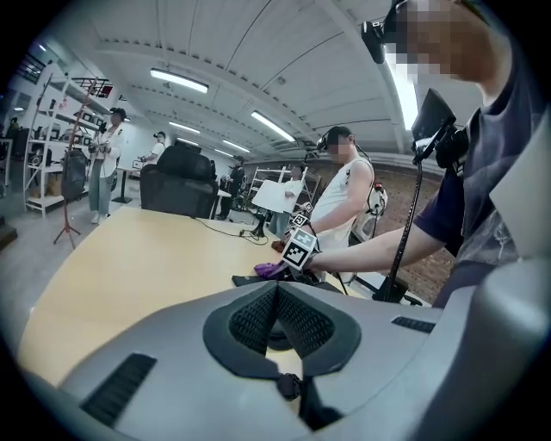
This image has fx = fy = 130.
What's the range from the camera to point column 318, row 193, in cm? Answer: 343.2 centimeters
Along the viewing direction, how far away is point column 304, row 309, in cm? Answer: 7.5 centimeters
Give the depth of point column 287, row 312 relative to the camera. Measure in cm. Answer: 9.1 centimeters
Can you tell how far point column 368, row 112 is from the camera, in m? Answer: 1.520 meters
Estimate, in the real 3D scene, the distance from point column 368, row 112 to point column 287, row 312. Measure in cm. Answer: 278.6 centimeters
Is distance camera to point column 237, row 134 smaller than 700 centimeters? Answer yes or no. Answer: Yes
